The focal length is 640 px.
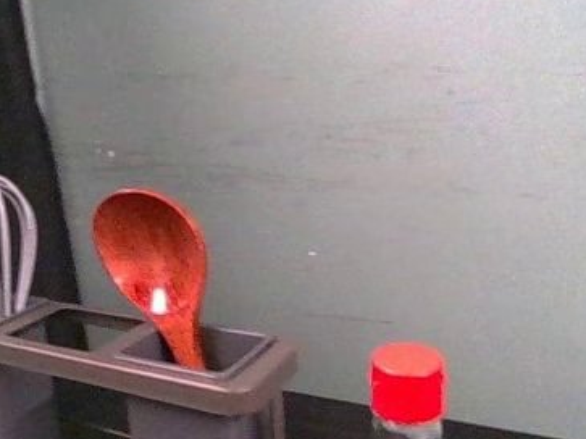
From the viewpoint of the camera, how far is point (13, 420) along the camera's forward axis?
0.35 meters

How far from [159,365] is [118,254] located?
6.9cm

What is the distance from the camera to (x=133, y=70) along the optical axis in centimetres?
91.5

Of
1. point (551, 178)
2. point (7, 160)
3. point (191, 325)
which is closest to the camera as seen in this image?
point (191, 325)

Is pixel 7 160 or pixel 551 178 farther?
pixel 7 160

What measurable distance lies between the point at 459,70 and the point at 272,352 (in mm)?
553

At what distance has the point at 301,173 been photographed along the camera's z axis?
858 millimetres

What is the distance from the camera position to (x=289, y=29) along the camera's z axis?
815mm

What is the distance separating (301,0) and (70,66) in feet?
1.26

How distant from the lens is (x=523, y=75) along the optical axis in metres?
0.73

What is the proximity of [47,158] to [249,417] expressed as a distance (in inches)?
31.95

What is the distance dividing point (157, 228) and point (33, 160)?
0.74 metres

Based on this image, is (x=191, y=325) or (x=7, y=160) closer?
(x=191, y=325)

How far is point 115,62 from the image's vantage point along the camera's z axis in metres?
0.92

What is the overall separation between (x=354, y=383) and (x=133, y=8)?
615 millimetres

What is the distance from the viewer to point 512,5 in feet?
2.36

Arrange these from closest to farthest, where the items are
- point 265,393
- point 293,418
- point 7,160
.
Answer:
point 265,393, point 293,418, point 7,160

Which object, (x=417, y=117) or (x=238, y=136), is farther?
(x=238, y=136)

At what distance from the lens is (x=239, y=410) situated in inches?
10.39

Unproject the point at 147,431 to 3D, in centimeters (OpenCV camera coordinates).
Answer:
(-7.1, 10.3, 30.0)

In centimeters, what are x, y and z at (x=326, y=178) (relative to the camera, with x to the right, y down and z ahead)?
(4.2, -5.3, 84.6)

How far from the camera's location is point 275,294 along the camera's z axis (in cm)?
91.6

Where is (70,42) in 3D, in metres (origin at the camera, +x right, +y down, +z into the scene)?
(-0.338, -0.268, 0.944)
